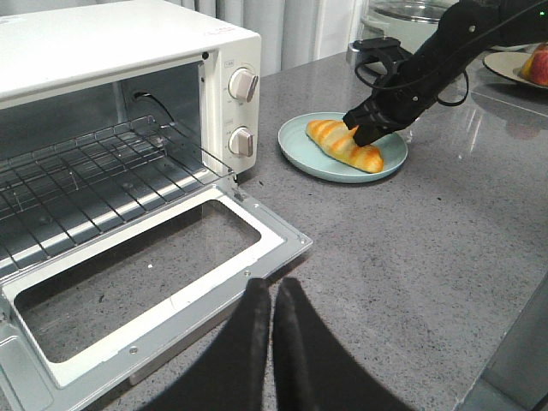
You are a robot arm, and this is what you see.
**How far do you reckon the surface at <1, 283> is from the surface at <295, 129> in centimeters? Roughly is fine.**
About 46 centimeters.

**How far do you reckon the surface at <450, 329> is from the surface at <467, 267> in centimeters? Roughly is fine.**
About 10 centimeters.

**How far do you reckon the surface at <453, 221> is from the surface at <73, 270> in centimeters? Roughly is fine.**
About 45 centimeters.

